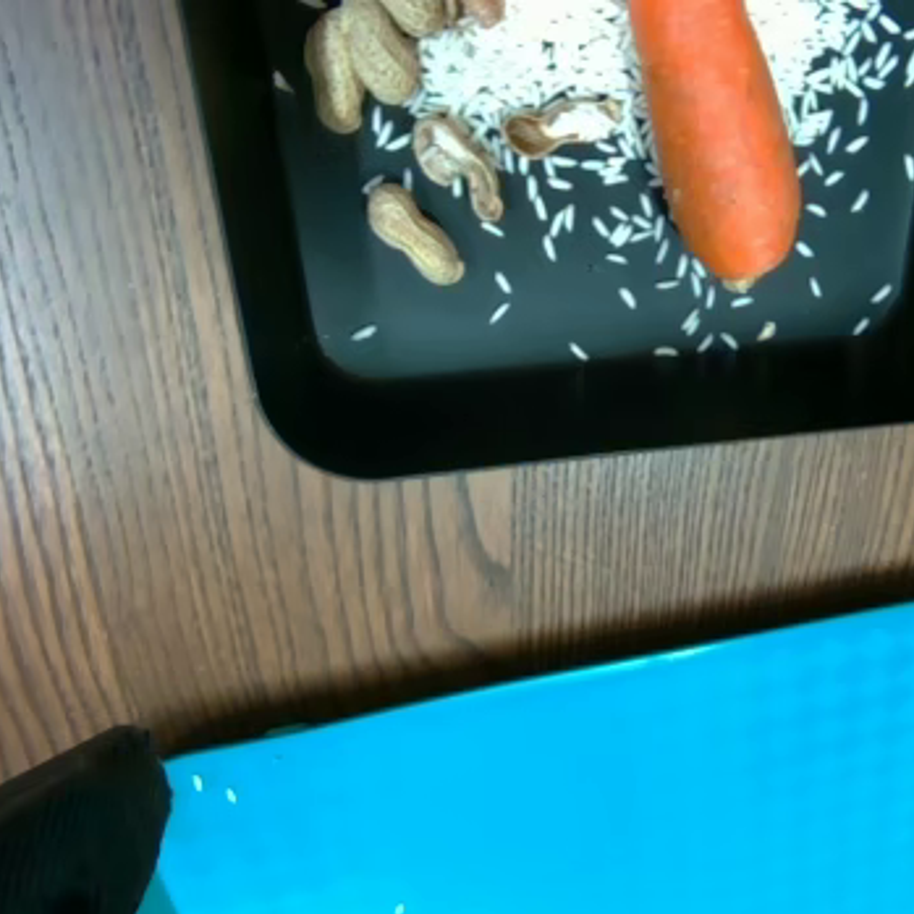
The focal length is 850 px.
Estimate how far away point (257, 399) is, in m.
0.184
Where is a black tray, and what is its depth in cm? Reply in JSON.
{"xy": [454, 396], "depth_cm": 22.8}
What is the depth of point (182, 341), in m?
0.215
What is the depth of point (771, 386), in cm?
23.5
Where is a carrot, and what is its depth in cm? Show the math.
Location: (716, 113)
Edges: (659, 151), (783, 126)
Size in pixels = √((783 - 659)² + (151 - 126)²) = 126 px
Physical size ≈ 2.8 cm
Depth = focal length × physical size / size in pixels = 850 × 2.8 / 126 = 18.9 cm
